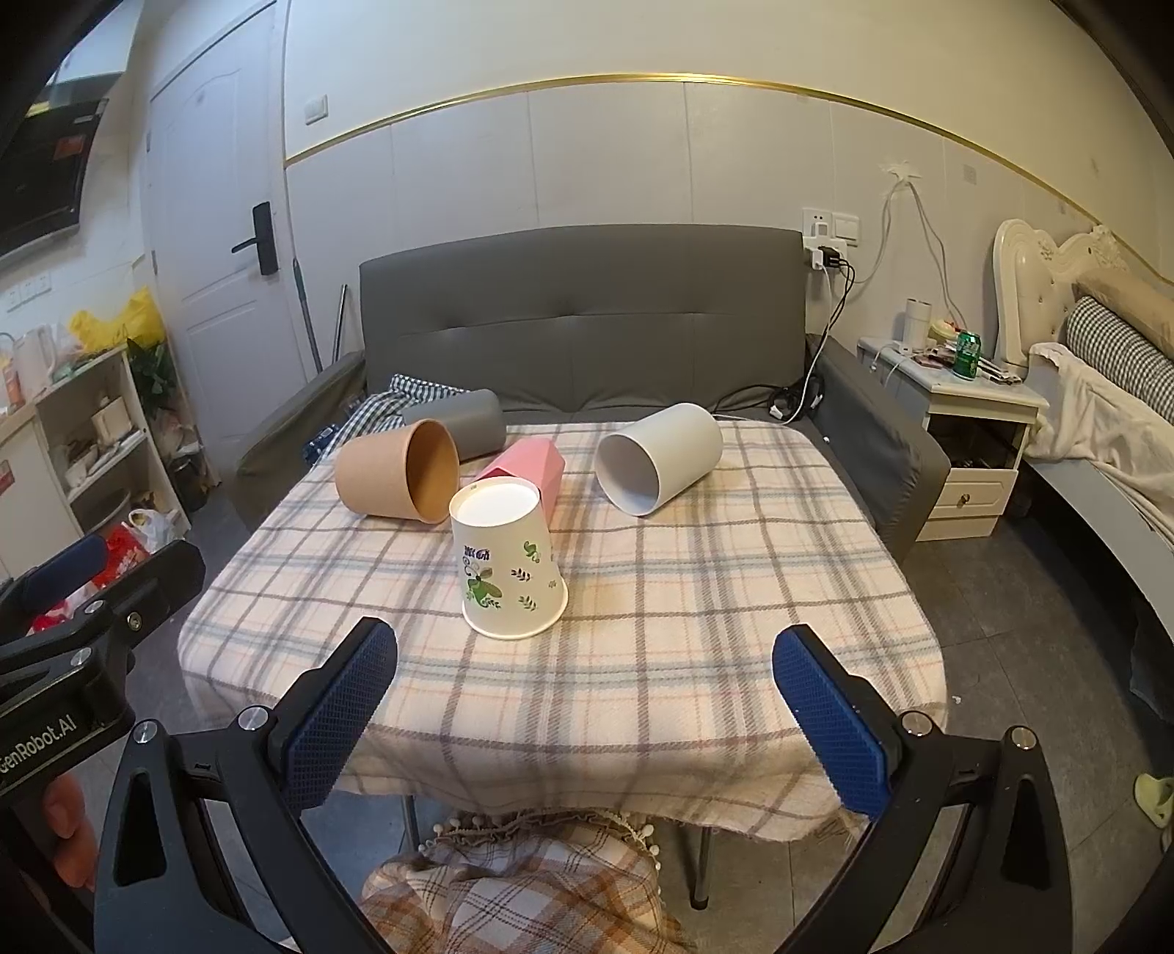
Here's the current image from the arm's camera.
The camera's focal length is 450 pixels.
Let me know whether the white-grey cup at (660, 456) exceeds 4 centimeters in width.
Yes
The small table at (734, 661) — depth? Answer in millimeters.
Roughly 238 millimeters
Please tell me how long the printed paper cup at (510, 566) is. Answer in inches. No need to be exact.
Roughly 4 inches
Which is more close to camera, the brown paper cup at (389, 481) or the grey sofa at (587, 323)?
The brown paper cup
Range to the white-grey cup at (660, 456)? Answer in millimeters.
Roughly 335 millimeters
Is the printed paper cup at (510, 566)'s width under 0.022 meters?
No
